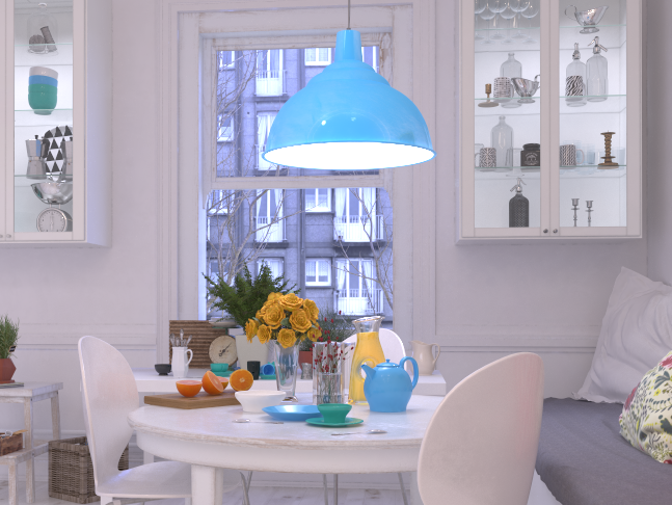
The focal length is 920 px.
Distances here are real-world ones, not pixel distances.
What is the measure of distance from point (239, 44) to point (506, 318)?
6.65 feet

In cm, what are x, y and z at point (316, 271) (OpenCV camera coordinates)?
(-18, 17, 812)

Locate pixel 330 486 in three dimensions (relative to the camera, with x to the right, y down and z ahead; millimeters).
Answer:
(-26, 1188, 4620)

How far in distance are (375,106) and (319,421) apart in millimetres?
1006

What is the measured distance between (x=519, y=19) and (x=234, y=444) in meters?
2.95

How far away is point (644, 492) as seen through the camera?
222cm

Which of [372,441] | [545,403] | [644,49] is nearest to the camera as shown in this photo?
[372,441]

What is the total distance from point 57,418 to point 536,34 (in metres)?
2.98

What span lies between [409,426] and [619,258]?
271 cm

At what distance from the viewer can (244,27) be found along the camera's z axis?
4.90 m

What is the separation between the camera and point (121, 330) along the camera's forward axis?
4.82 m

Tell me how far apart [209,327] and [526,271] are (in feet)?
5.29

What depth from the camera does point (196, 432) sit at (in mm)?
2143

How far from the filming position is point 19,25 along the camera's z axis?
179 inches

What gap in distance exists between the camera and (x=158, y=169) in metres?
4.84

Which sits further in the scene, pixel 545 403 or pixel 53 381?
pixel 53 381

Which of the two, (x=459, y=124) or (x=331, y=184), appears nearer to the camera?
(x=459, y=124)

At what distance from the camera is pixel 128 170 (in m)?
4.87

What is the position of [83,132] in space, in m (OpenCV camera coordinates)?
(-1.23, -0.59, 4.49)

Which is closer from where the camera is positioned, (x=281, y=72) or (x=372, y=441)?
(x=372, y=441)

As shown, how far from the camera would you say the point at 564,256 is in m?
4.67

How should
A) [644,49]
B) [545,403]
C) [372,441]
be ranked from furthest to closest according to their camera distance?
[644,49]
[545,403]
[372,441]

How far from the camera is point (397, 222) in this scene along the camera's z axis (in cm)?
478
